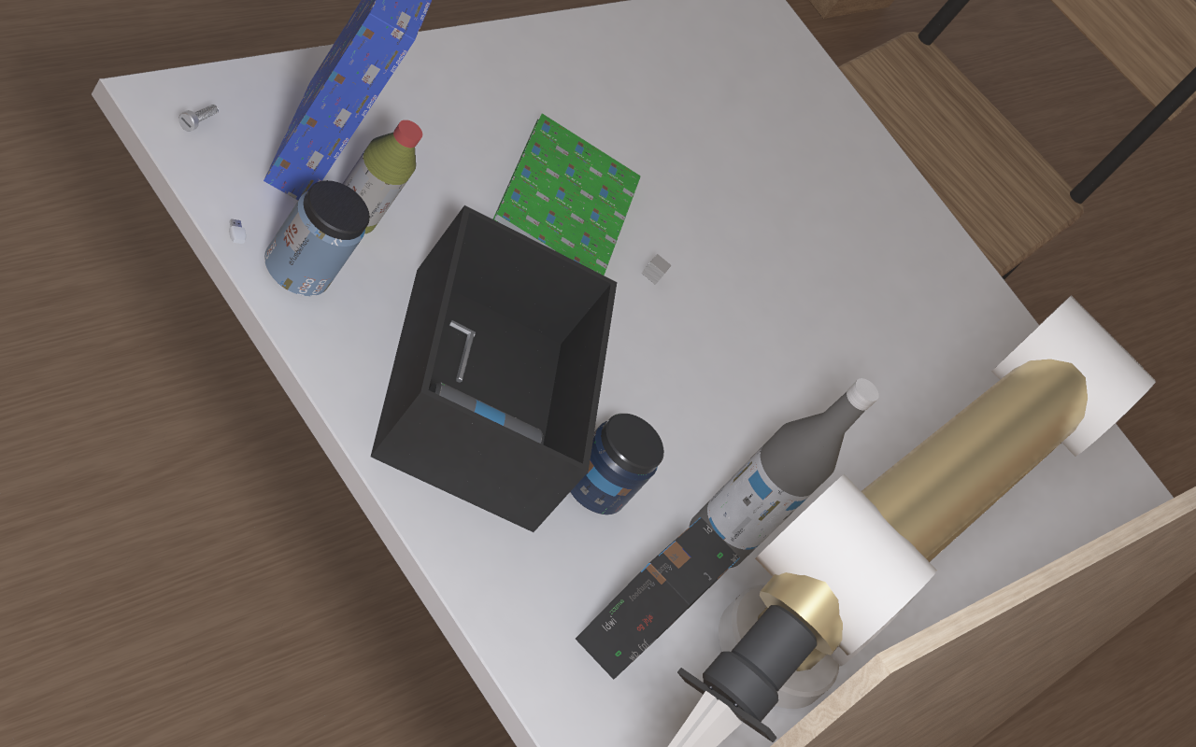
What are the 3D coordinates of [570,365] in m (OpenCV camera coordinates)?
(-0.032, -0.009, 2.575)

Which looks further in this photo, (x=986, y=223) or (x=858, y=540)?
(x=986, y=223)

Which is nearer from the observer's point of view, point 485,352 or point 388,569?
point 485,352

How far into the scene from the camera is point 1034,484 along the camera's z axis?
297.2 centimetres

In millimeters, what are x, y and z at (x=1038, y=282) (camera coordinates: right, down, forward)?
(883, -183, 4502)

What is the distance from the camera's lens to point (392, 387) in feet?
8.010

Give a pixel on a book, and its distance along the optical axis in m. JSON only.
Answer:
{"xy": [568, 195], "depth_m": 2.809}

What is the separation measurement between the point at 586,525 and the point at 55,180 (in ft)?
3.956

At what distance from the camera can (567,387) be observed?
2.547 m

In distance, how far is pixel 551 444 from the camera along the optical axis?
8.213 ft

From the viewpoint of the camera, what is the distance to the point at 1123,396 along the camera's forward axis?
2184 mm

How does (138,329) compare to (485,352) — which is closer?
(485,352)

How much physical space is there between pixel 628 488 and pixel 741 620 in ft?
0.629

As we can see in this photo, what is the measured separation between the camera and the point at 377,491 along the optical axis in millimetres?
2365

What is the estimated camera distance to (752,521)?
8.219 feet

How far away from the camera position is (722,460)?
2.678m

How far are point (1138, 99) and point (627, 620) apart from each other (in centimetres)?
323.4

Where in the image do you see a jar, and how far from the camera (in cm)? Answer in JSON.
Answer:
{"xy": [619, 463], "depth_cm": 245.2}

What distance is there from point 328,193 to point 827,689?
0.773 metres
